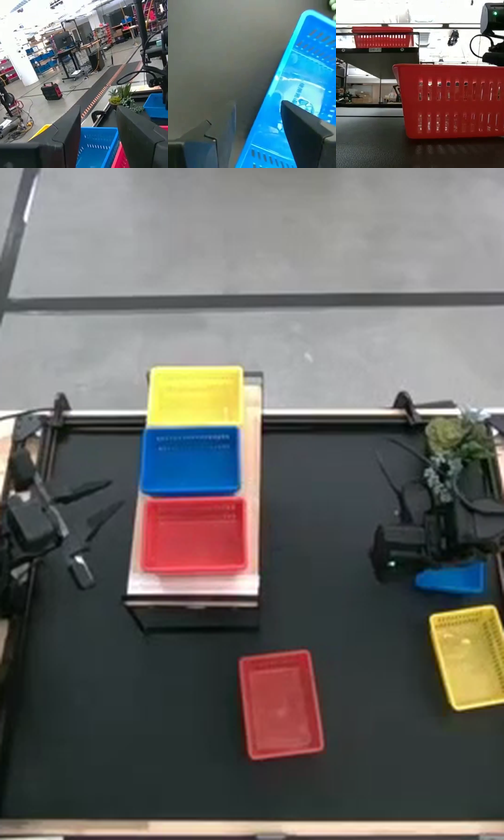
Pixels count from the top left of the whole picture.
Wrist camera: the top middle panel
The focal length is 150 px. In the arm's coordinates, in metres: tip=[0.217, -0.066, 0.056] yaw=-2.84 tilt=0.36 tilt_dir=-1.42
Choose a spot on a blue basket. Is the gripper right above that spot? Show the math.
Blue basket: pixel (333, 93)
Going straight down, the gripper lands at: (253, 99)
Error right in the image ≈ 0.099 m
Error up in the image ≈ 0.007 m
Image right, in the arm's axes = (cos(yaw), sin(yaw)) = (cos(-2.84), sin(-2.84)) = (-0.955, -0.297)
Image up, in the arm's axes = (-sin(yaw), cos(yaw)) = (0.297, -0.955)
Move = error right × image right + error up × image up = 0.099 × (-0.955, -0.297) + 0.007 × (0.297, -0.955) = (-0.092, -0.036) m
Goal = tip + move = (0.217, -0.066) + (-0.092, -0.036) = (0.125, -0.102) m
Length of the move = √((-0.092)² + (-0.036)²) = 0.099 m
Lined up (within 0.02 m)? 0.099 ≥ 0.02, so no
